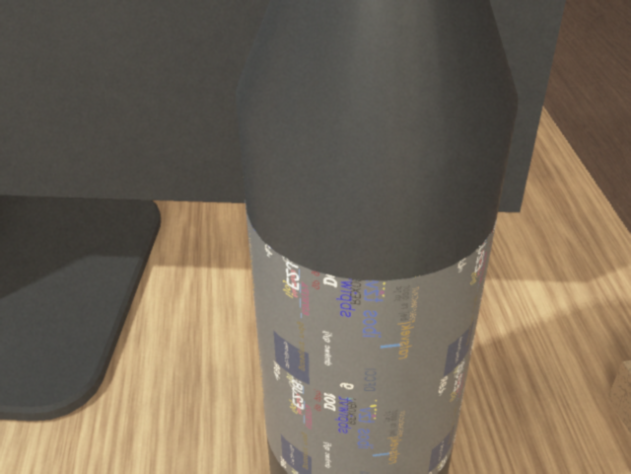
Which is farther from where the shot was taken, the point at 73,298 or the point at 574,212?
the point at 574,212

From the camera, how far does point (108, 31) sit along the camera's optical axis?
0.296 meters

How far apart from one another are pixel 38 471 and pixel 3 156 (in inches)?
5.69

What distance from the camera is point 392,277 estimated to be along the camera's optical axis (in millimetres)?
191

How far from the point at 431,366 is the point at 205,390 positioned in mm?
162

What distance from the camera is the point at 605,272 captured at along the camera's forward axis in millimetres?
413

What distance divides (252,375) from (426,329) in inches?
6.64

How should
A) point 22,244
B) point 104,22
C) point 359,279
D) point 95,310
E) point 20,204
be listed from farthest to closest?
point 20,204 → point 22,244 → point 95,310 → point 104,22 → point 359,279

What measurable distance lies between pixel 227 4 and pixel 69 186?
125 mm

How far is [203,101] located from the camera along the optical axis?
0.314 m

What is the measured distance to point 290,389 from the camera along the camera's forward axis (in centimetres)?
23.5

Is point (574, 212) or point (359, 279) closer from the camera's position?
point (359, 279)

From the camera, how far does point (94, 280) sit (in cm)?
39.7

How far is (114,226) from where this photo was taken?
1.421 feet

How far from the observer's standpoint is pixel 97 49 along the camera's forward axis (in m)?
0.302

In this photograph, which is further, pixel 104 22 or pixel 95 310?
pixel 95 310

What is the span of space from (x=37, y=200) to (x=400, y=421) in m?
0.310

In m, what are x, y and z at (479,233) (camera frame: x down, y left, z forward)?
(-0.001, -0.045, 0.197)

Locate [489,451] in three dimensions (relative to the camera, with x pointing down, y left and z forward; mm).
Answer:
(96, -78, 323)

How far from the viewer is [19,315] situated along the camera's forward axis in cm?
37.7

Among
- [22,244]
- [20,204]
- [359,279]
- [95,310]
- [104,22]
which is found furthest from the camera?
[20,204]

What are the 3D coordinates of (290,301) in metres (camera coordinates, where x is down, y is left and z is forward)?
(0.019, 0.007, 0.208)

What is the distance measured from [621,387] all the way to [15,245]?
33.3cm
